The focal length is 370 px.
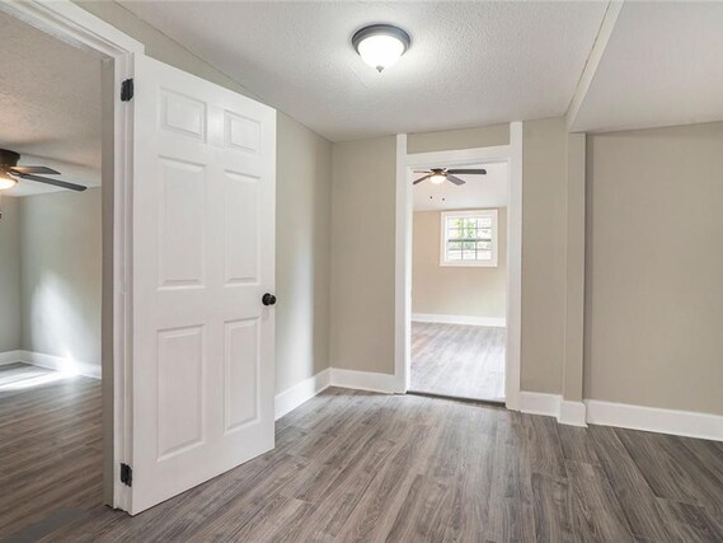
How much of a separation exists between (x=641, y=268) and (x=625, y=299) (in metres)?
0.25

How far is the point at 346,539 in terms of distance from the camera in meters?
1.65

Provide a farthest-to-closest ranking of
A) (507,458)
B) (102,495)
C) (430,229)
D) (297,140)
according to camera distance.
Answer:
(430,229) > (297,140) > (507,458) > (102,495)

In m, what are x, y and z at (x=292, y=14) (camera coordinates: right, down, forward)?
(-0.33, -1.25, 1.83)

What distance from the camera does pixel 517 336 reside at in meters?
3.14

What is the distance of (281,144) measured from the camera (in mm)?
3059

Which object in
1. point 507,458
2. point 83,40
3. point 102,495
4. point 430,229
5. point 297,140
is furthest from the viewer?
point 430,229

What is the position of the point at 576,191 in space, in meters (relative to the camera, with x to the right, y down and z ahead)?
(1.68, -0.63, 2.89)

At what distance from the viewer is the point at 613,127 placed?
278 cm

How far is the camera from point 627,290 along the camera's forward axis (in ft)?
9.34

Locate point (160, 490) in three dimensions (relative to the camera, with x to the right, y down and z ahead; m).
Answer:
(-1.00, 1.09, 1.88)

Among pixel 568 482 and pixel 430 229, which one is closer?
pixel 568 482

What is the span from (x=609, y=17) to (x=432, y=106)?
4.29 ft

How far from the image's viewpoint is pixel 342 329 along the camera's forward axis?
148 inches

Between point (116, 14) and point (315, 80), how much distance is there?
112 centimetres

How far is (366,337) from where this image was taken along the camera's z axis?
3.67 metres

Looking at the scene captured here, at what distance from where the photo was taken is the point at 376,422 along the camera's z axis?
2.91 m

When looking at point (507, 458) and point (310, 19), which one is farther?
point (507, 458)

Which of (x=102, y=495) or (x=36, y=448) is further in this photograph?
(x=36, y=448)

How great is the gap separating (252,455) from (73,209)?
4.32 m

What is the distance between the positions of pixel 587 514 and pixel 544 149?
2566mm

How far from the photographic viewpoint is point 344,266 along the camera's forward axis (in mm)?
3770

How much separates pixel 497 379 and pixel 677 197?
2.31 metres
